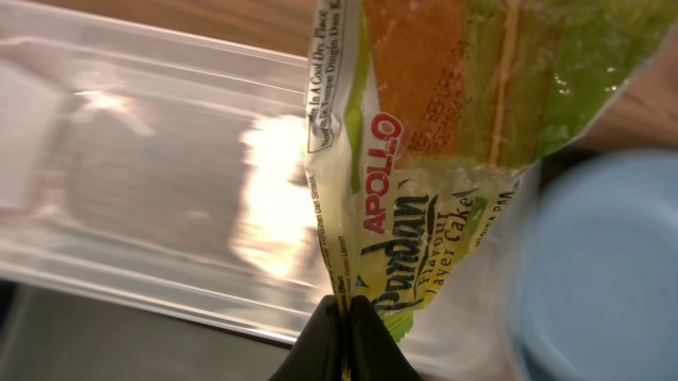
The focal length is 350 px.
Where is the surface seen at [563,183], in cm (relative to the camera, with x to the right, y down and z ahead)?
(17.5, -0.6, 26.9)

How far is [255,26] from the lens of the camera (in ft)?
0.952

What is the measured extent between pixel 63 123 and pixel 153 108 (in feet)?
0.241

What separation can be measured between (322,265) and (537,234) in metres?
0.167

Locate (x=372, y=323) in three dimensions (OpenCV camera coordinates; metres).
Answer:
(0.007, 0.029, 0.074)

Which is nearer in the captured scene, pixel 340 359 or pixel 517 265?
pixel 340 359

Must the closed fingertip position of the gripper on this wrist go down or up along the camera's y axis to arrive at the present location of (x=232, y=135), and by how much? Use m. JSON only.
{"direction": "up", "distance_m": 0.078}

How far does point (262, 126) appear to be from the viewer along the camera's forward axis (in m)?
0.275

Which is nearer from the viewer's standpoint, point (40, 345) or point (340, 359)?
point (340, 359)

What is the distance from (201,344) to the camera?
25.6cm

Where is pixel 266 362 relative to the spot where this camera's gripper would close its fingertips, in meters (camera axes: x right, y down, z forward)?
(-0.055, 0.094, 0.159)

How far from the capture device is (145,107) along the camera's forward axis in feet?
0.910

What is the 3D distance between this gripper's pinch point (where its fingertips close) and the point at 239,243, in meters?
0.185

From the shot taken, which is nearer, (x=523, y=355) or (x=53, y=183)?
(x=523, y=355)

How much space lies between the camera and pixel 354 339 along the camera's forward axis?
0.229ft

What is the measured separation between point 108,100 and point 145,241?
0.121 m

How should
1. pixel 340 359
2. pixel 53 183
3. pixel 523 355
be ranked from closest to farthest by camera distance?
pixel 340 359 → pixel 523 355 → pixel 53 183

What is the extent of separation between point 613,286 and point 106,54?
44.3cm

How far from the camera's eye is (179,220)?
26.6cm

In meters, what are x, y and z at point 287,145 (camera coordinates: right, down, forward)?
(-0.043, -0.036, 0.273)

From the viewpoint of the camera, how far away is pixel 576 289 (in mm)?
257

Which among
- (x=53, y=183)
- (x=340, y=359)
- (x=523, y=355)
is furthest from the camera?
(x=53, y=183)

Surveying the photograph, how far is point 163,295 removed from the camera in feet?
0.853

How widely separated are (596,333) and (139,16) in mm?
446

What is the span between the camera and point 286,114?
27.6 centimetres

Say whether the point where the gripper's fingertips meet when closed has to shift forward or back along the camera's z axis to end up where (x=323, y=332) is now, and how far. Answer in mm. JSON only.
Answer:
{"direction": "back", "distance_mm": 25}

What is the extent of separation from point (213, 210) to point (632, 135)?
33.9 cm
